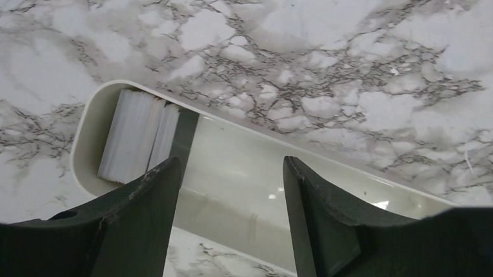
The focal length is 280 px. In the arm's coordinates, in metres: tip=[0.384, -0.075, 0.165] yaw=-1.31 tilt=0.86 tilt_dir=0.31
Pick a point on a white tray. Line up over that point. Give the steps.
White tray: at (231, 201)
Going straight down, the gripper lands at: (246, 144)
Offset right in the picture ≈ -0.017 m
Offset up in the picture ≈ -0.062 m
Picture right, in the arm's axes = (cos(yaw), sin(yaw)) = (cos(-1.31), sin(-1.31)) = (0.258, -0.966)
Picture up, in the arm's axes = (-sin(yaw), cos(yaw)) = (0.966, 0.258)
Move = offset right * picture right + offset up * picture up = -0.017 * (0.258, -0.966) + (-0.062) * (0.966, 0.258) = (-0.064, 0.000) m
Goal = tip + move = (0.384, -0.075) + (-0.064, 0.000) = (0.320, -0.075) m
Length of the move = sqrt((-0.064)^2 + 0.000^2) = 0.064 m
Lined up before moving (within 0.02 m)? 0.064 >= 0.02, so no
